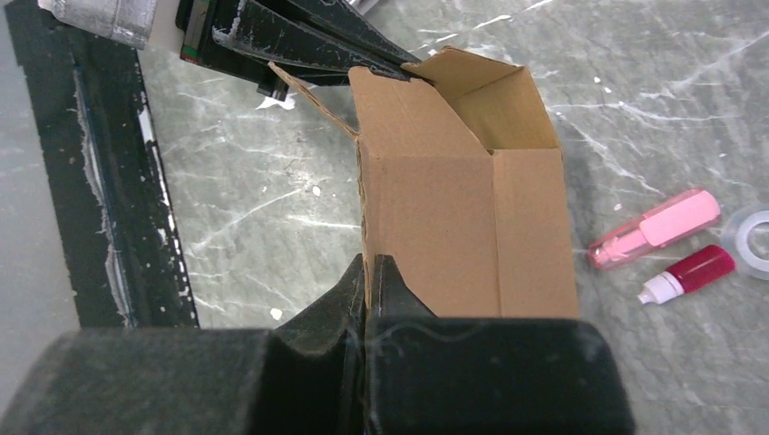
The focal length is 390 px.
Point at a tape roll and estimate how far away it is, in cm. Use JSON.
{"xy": [751, 217], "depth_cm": 25.8}
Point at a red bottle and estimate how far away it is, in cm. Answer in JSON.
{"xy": [705, 266], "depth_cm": 25.1}
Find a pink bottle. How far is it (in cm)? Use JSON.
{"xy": [687, 213], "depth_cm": 25.8}
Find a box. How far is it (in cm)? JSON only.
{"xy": [462, 189], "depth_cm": 16.6}
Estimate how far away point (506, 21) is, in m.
0.297
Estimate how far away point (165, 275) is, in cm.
34.5
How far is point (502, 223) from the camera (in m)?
0.183
